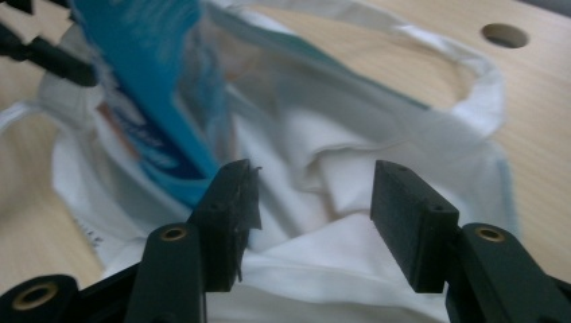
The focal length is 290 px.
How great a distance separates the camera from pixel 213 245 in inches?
2.75

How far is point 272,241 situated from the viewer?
8.75 inches

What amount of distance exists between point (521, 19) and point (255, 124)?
35.6 cm

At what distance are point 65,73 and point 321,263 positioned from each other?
0.227 meters

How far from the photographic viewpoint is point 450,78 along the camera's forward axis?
30.4 centimetres

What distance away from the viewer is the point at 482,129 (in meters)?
0.260

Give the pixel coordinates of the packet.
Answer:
(140, 88)

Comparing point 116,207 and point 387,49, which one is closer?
point 116,207

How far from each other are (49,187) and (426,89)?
1.201 ft

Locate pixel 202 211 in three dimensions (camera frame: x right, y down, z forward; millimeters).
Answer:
(-19, 12, 69)

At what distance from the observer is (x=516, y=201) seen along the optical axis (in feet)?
0.739

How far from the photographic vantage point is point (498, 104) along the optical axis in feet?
0.921

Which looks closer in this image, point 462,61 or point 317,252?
point 317,252

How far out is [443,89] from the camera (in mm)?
296

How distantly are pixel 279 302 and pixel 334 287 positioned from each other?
3.8 cm

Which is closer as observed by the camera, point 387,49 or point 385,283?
point 385,283

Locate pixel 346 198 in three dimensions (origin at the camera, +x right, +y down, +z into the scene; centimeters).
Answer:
(4.9, 3.0, 23.2)

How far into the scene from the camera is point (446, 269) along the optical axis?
0.072 m
